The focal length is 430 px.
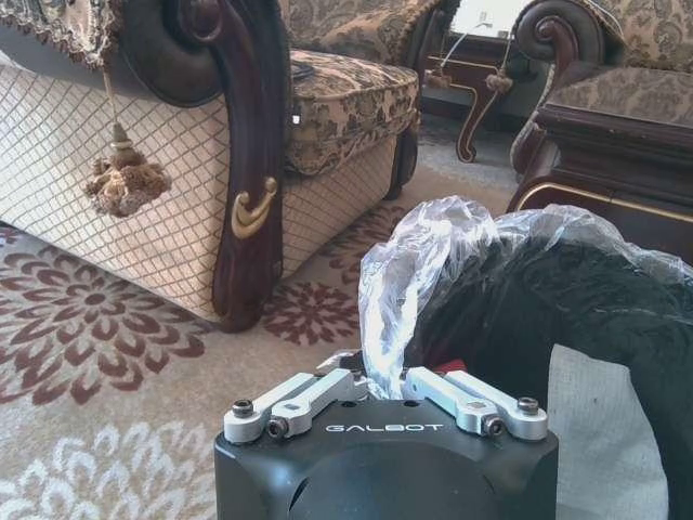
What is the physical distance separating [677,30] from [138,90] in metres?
2.20

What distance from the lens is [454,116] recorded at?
262.0 centimetres

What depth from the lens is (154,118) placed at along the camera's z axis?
2.252ft

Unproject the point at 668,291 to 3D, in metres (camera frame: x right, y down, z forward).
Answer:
(0.183, 0.015, 0.240)

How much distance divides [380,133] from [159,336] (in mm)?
666

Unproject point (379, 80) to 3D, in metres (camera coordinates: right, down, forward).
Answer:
(0.072, -0.416, 0.957)

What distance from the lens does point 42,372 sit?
74.5 cm

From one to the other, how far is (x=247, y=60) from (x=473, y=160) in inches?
61.00

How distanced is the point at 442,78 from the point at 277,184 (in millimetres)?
991

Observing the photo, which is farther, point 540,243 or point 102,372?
point 102,372

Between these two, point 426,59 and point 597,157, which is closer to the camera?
point 597,157

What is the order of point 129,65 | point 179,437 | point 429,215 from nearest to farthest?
point 429,215 → point 129,65 → point 179,437

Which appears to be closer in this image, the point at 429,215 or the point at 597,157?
the point at 429,215

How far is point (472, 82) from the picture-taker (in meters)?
1.77

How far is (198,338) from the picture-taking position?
0.85 meters

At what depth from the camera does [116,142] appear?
0.51m

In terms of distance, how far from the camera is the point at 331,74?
88.5 centimetres

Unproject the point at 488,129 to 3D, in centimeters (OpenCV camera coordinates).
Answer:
(81.6, -78.6, 245.6)

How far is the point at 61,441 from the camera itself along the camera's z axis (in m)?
0.64

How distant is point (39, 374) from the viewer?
74.0cm

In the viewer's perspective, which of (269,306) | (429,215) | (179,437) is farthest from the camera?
(269,306)

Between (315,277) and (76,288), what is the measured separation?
539 mm

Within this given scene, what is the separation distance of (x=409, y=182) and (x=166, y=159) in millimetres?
1117
